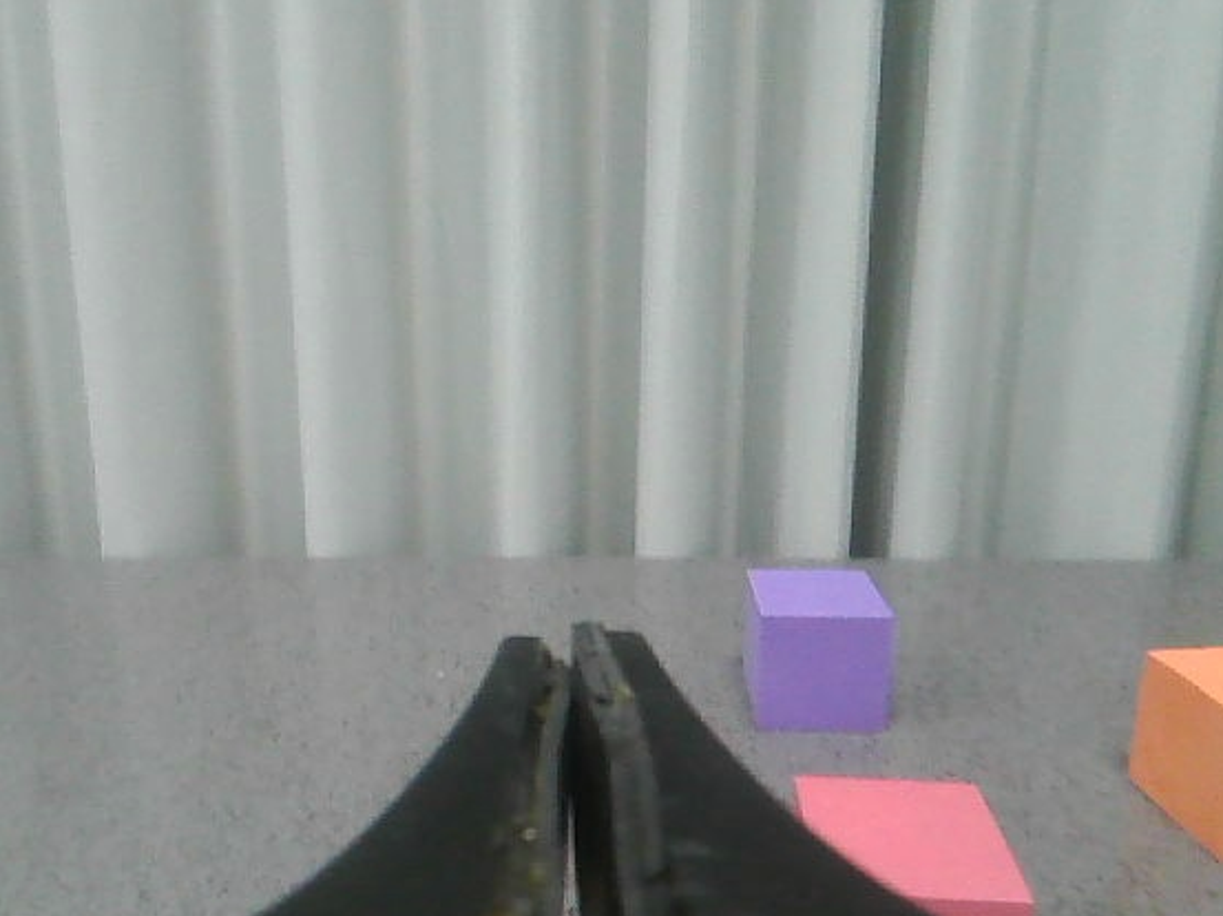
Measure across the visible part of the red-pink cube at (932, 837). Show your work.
Real size ≈ 7.1 cm
Edge pixels: (833, 777), (1032, 897)
Apparent size = √((1032 - 833)² + (897 - 777)²) = 232 px
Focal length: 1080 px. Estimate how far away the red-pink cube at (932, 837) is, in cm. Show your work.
Depth = focal length × real size / apparent size = 1080 × 7.1 / 232 = 33.1 cm
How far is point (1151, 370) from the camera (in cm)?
70.3
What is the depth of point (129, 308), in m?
0.71
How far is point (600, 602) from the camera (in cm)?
66.9
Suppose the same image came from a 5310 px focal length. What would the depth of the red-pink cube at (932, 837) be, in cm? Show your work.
Depth = focal length × real size / apparent size = 5310 × 7.1 / 232 = 162.5 cm
